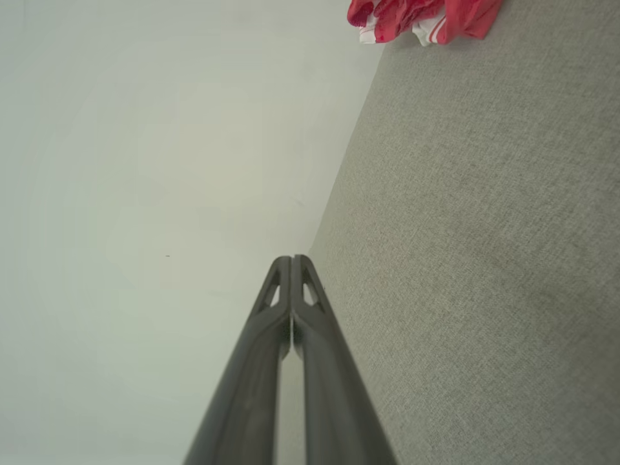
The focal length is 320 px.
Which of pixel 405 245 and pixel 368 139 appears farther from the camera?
pixel 368 139

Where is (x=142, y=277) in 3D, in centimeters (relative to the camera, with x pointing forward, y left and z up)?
(67.7, 36.8, -9.8)

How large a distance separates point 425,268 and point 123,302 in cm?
70.6

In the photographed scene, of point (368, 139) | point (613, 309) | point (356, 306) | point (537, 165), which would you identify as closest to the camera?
point (613, 309)

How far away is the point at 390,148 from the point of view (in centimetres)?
33.2

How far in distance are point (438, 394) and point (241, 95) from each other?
0.543m

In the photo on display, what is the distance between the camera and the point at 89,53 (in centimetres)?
50.5

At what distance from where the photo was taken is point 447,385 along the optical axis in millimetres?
183

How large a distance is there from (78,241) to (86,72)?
1.064 ft

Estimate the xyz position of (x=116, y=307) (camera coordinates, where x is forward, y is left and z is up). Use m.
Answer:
(0.700, 0.445, -0.171)

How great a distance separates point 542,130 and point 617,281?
0.087 m

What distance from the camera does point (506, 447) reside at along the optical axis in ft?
0.470

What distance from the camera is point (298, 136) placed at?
0.601 meters

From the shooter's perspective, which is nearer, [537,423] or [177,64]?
[537,423]

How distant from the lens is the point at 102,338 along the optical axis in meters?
0.728

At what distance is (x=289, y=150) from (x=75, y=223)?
0.452 m

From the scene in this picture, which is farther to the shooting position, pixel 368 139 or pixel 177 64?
pixel 177 64

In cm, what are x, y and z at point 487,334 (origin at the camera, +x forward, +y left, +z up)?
(16.8, -9.7, -5.5)

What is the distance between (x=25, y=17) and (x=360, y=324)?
2.089 ft

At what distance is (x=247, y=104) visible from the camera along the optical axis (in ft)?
1.868

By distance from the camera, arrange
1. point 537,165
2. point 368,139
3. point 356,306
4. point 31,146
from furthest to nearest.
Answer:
point 31,146
point 368,139
point 356,306
point 537,165

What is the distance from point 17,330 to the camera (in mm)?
633

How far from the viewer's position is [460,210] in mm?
208
